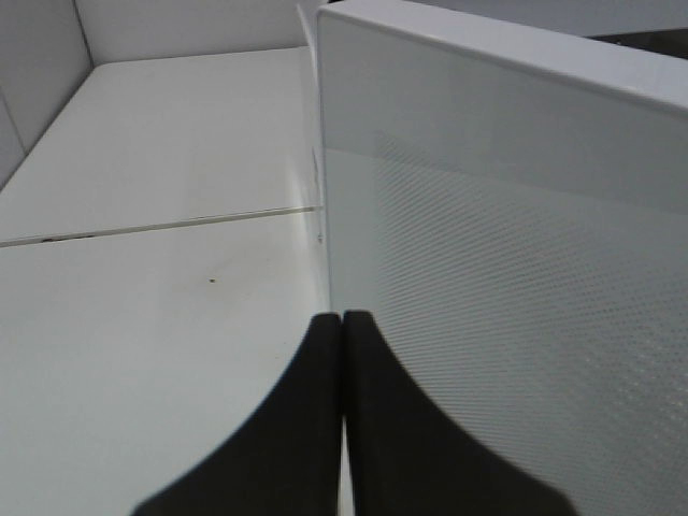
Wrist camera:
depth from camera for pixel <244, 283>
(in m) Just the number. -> 0.474
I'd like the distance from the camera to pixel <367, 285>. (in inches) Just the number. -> 11.5
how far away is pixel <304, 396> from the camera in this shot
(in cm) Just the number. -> 8.4
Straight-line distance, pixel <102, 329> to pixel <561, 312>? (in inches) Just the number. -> 14.5
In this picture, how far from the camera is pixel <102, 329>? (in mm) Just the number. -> 433
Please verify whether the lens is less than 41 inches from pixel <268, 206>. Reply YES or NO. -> YES
